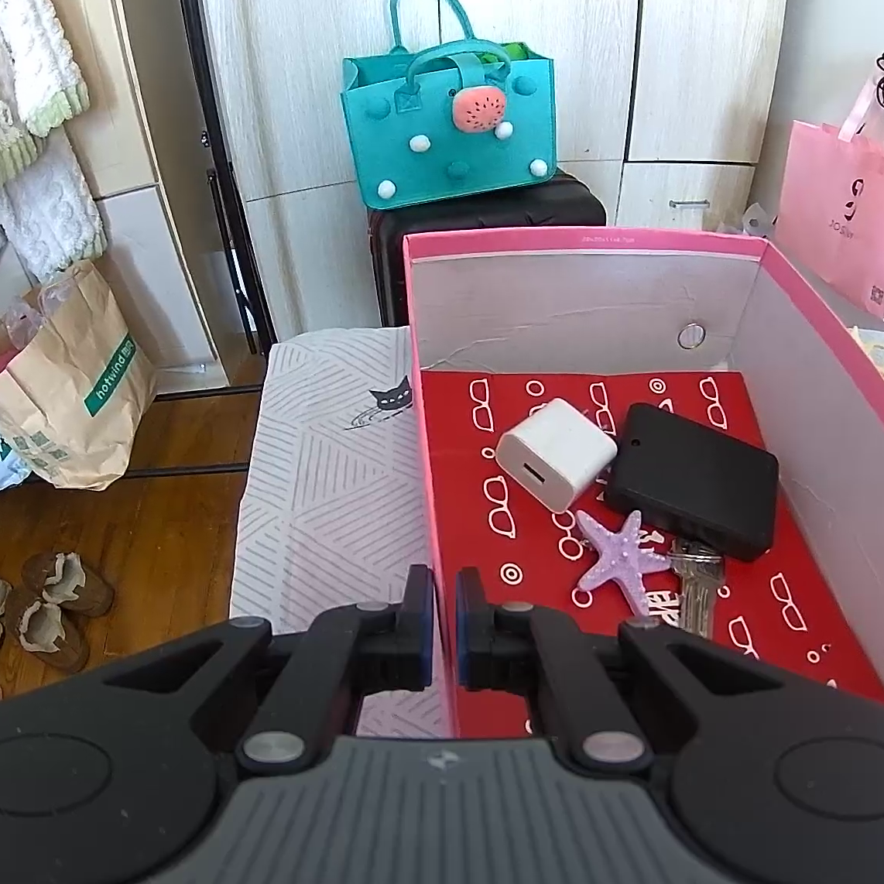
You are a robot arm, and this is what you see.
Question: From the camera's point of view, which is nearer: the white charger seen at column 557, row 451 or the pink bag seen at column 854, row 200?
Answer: the white charger

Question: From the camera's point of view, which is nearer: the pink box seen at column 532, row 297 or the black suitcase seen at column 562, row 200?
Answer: the pink box

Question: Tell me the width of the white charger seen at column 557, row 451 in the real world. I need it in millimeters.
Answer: I'd estimate 41 millimeters.

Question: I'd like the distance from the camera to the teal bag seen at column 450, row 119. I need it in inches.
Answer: I'd say 27.0 inches.

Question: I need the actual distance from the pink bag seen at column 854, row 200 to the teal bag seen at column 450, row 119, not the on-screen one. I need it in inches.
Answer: approx 26.4 inches

